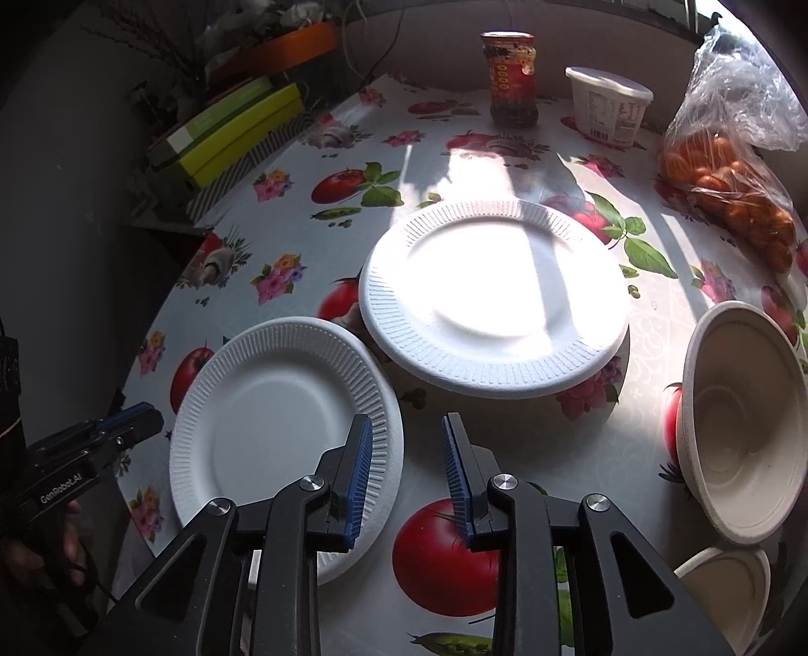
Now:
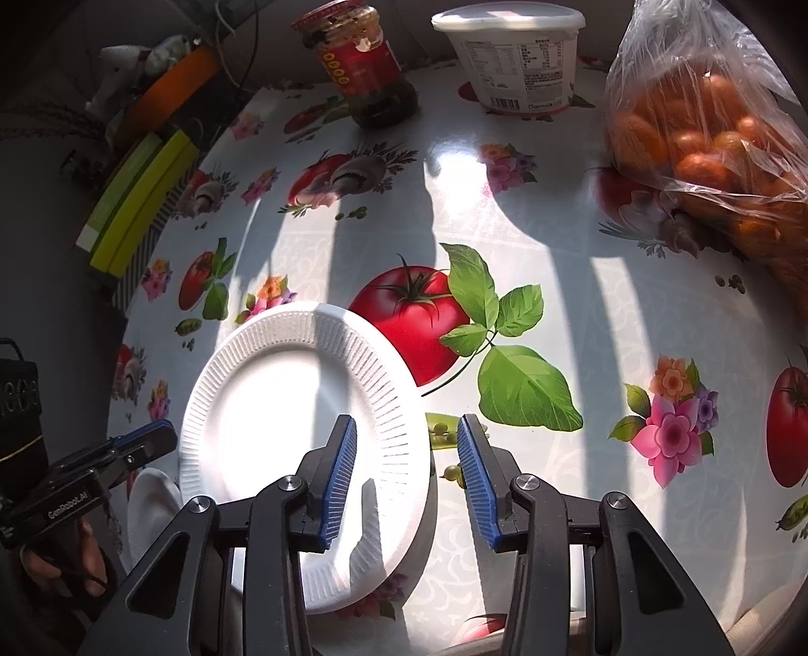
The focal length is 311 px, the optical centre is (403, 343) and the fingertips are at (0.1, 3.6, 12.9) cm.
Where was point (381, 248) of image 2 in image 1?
[547, 186]
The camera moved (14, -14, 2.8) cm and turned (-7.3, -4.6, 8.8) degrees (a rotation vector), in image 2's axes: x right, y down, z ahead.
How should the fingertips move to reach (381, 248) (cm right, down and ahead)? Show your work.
In image 1: (547, 186)
Lens distortion: too large to triangulate
Estimated depth: about 18.2 cm
Right of the camera = (x - centre x) * depth / focal length = (381 - 403) * 18.2 / 311 = -1.3 cm
Down from the camera = (y - centre y) * depth / focal length = (248 - 343) * 18.2 / 311 = -5.6 cm
Offset = (right, down, depth) - fingertips = (-1.3, -5.6, 18.2) - (0.1, 3.6, 12.9) = (-1.4, -9.2, 5.3) cm
Would the fingertips close on that exact spot? no
